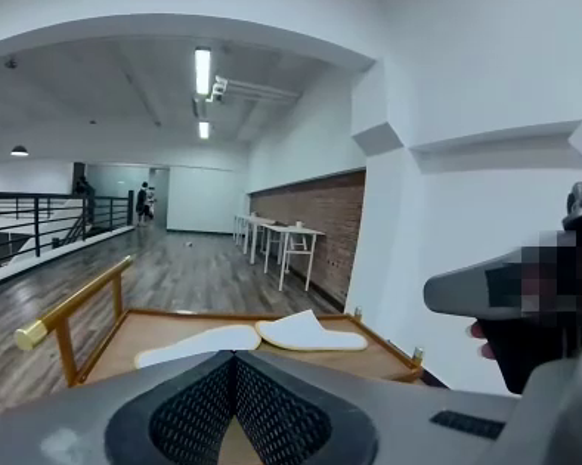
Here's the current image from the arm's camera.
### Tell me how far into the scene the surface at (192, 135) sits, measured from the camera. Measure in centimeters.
About 518 centimeters.

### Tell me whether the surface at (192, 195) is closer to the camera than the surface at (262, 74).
No.

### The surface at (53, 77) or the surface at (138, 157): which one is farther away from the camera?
The surface at (138, 157).

